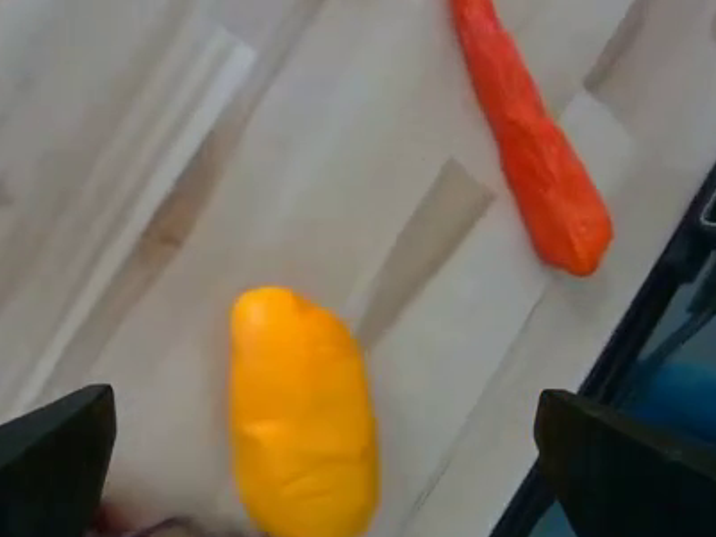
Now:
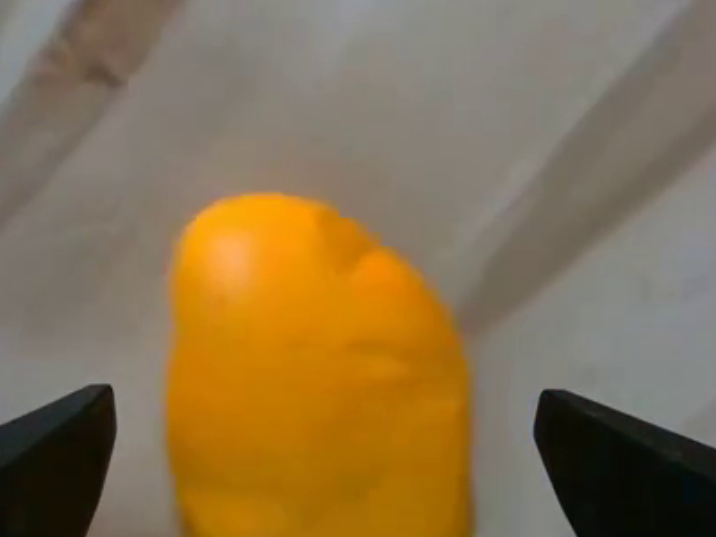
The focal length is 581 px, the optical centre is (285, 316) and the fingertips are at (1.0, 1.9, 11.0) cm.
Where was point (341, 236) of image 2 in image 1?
[302, 301]
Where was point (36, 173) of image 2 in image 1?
[141, 289]
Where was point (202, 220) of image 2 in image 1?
[241, 301]
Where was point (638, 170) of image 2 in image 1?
[431, 255]
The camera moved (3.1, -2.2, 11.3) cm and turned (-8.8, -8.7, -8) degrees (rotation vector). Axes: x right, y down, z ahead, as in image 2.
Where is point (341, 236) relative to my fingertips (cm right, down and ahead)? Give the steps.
Match in image 1: (302, 301)
Lens distortion: small
Without the rotation = (302, 301) rotated by (8.8, 8.7, 8) degrees = (401, 219)
Disparity in x = 401 - 341 = 60 px
Pixels from centre = 401 - 285 = 116 px
Depth = (focal length * move right - pixels from centre * move ahead) / disparity = (581 * 3.1 - 116 * 11.3) / 60 = (1801.1 - 1310.8) / 60 = 490.3 / 60 = 8.2 cm
Right of the camera = (x - centre x) * depth / focal length = (341 - 285) * 8.2 / 581 = 0.8 cm
Down from the camera = (y - centre y) * depth / focal length = (236 - 316) * 8.2 / 581 = -1.1 cm
From the fingertips = (right, down, depth) - fingertips = (0.8, -1.1, 8.2) - (1.0, 1.9, 11.0) = (-0.2, -3.0, -2.8) cm
If I closed now, would that point be between the fingertips? no
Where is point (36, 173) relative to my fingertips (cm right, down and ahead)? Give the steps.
Match in image 1: (141, 289)
Lens distortion: small
Without the rotation = (141, 289) rotated by (8.8, 8.7, 8) degrees = (241, 186)
Disparity in x = 241 - 36 = 205 px
Pixels from centre = 241 - 285 = -44 px
Depth = (focal length * move right - pixels from centre * move ahead) / disparity = (581 * 3.1 - (-44) * 11.3) / 205 = (1801.1 - (-497.2)) / 205 = 2298.3 / 205 = 11.2 cm
Right of the camera = (x - centre x) * depth / focal length = (36 - 285) * 11.2 / 581 = -4.8 cm
Down from the camera = (y - centre y) * depth / focal length = (173 - 316) * 11.2 / 581 = -2.8 cm
From the fingertips = (right, down, depth) - fingertips = (-4.8, -2.8, 11.2) - (1.0, 1.9, 11.0) = (-5.8, -4.7, 0.2) cm
If I closed now, would that point be between the fingertips? no
